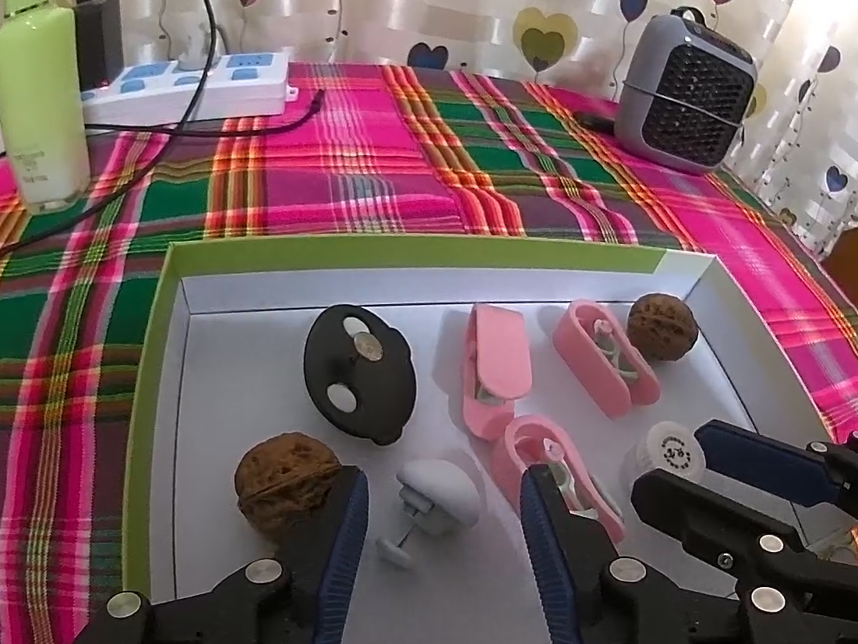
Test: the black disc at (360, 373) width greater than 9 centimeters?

no

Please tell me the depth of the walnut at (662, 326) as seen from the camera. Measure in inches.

7

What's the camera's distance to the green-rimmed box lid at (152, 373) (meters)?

0.12

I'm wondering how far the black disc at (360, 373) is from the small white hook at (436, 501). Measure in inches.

2

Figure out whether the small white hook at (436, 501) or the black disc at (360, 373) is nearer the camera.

small white hook

